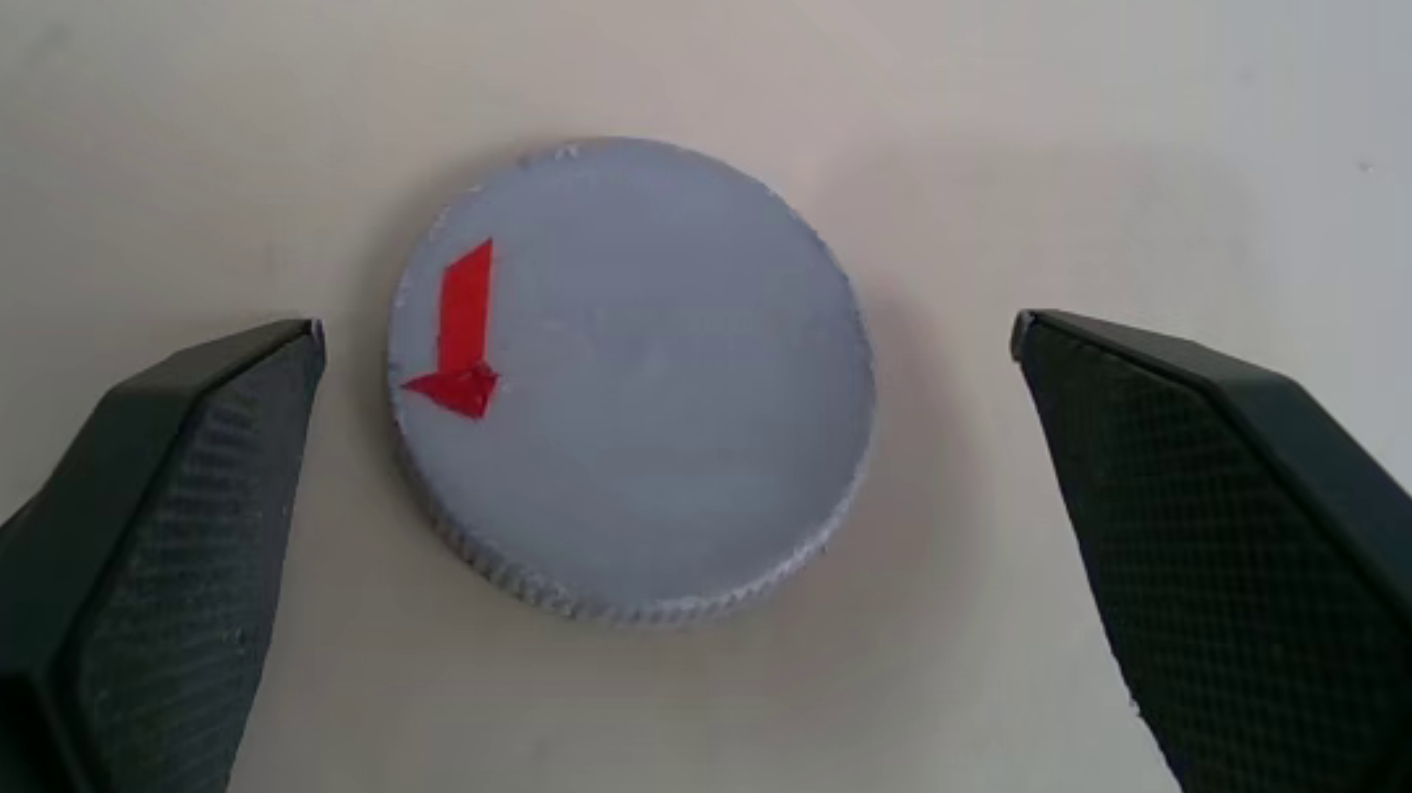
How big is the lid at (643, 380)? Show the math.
Actual size ≈ 4.5 cm
Edge pixels: (386, 380), (873, 380)
Apparent size = 873 − 386 = 487 px
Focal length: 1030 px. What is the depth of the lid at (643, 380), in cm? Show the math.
Depth = focal length × actual size / apparent size = 1030 × 4.5 / 487 = 9.5 cm
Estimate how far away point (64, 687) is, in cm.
5.5
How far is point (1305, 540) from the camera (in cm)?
6.1
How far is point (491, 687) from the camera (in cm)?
9.1
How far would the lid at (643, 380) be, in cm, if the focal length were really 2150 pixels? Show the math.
Depth = focal length × actual size / apparent size = 2150 × 4.5 / 487 = 19.9 cm
